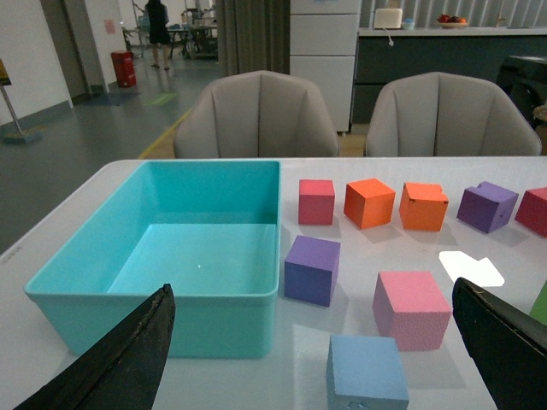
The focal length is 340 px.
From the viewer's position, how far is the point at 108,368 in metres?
0.07

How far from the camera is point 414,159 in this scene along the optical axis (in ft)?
2.82

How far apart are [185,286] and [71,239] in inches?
6.07

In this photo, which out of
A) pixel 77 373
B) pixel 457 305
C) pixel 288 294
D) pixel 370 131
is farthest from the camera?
pixel 370 131

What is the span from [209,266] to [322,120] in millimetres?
619

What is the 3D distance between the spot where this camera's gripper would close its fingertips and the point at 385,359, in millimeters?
237

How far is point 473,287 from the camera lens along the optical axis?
9.1 cm

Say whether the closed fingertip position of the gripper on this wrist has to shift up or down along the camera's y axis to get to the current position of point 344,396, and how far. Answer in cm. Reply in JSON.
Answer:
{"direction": "down", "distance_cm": 12.8}

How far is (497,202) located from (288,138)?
616mm

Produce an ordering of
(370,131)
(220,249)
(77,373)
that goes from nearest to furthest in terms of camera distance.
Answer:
(77,373), (220,249), (370,131)

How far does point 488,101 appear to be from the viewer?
39.89 inches

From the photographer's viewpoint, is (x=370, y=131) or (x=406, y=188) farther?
(x=370, y=131)

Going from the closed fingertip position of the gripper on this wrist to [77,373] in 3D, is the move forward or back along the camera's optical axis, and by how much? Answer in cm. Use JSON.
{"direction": "back", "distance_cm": 3.5}

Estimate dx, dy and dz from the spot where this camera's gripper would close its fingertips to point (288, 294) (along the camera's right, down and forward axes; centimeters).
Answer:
(1.1, 8.6, 33.4)

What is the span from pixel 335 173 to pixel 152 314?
73.8cm

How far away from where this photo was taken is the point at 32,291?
31.2cm

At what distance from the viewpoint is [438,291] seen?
1.176 feet

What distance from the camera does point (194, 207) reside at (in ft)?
2.04

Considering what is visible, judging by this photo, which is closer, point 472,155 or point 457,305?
point 457,305

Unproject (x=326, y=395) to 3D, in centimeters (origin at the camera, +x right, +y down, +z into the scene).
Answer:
(5.2, 18.2, 33.0)

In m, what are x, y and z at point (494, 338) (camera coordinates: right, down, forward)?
(0.054, 0.031, 0.082)

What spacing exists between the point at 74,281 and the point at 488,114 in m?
1.13

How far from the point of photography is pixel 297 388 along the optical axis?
13.30 inches

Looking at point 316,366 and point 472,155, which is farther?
point 472,155

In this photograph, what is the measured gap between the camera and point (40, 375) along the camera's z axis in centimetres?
35.7

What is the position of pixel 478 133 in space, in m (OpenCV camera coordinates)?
(0.621, -0.231, 1.025)

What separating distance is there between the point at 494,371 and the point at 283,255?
44.4 cm
